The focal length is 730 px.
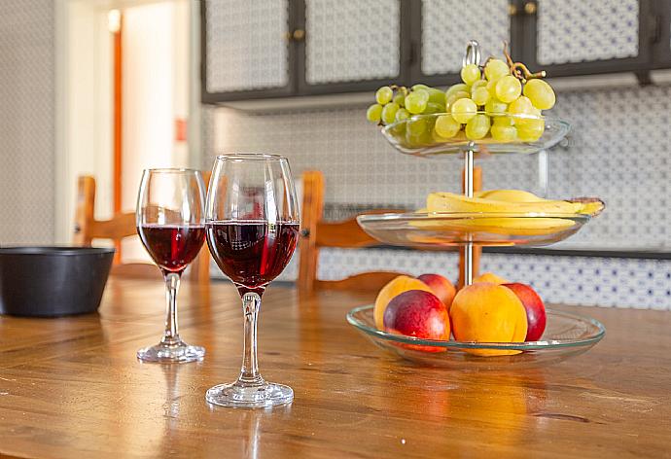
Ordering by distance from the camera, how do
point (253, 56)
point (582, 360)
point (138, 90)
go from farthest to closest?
point (138, 90)
point (253, 56)
point (582, 360)

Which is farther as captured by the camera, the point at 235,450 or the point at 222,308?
the point at 222,308

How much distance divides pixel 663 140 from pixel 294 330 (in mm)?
2264

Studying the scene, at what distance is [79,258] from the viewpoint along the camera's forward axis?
1035 mm

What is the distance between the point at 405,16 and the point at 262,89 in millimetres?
700

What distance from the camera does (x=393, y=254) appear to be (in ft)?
10.1

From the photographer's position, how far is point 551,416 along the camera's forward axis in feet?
1.79

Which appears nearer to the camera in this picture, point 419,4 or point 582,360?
point 582,360

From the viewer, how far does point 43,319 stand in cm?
104

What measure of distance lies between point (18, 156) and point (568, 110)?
3.07 metres

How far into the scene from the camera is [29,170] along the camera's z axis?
4.20 m

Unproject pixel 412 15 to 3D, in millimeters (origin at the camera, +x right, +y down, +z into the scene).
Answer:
(303, -842, 2848)

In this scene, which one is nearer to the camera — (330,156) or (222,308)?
(222,308)

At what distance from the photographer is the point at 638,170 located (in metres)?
2.79

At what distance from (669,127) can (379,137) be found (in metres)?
1.18

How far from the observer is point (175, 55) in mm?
4281

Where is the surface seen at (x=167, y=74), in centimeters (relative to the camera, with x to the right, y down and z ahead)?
(-115, -106, 496)

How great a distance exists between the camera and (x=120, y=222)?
192 centimetres

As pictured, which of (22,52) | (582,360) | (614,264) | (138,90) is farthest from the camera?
(138,90)

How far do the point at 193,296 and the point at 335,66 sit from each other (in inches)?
72.1

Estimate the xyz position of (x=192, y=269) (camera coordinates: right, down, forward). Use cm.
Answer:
(-34, 10, 174)

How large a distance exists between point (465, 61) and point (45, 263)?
658mm

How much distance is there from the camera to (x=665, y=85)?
2.73 m
